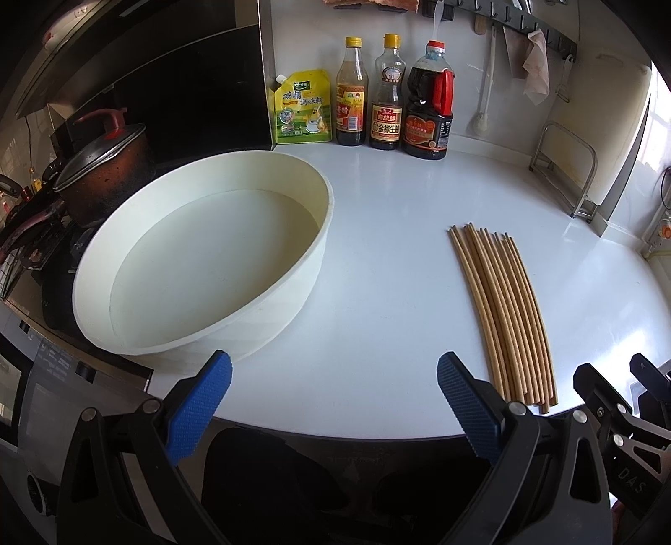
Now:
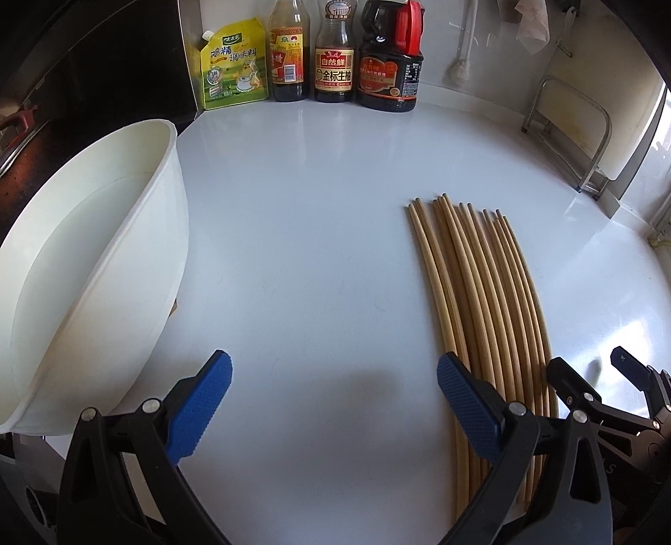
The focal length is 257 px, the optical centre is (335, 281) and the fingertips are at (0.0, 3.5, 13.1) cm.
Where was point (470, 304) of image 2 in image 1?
[497, 311]
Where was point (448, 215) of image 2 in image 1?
[474, 238]
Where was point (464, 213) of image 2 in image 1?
[484, 236]
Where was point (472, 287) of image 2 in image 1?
[497, 297]
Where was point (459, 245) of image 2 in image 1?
[484, 261]
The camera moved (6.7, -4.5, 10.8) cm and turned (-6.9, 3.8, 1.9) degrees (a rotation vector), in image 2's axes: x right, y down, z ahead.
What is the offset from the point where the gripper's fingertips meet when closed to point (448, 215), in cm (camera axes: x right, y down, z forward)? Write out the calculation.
Match in image 1: (474, 238)
Lens distortion: too large to triangulate
Depth ~ 19.0 cm
Right of the camera ~ 9.2 cm
Down from the camera ~ -5.3 cm
Offset = (right, down, depth) - fingertips = (9.2, -5.3, 19.0) - (0.0, 3.5, 13.1) = (9.2, -8.8, 5.9) cm
Between the fingers? no
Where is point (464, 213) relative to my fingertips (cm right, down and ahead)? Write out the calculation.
Match in image 1: (484, 236)
Lens distortion: too large to triangulate
Depth ~ 19.9 cm
Right of the camera ~ 11.3 cm
Down from the camera ~ -5.9 cm
Offset = (right, down, depth) - fingertips = (11.3, -5.9, 19.9) - (0.0, 3.5, 13.1) = (11.3, -9.4, 6.8) cm
Between the fingers? no
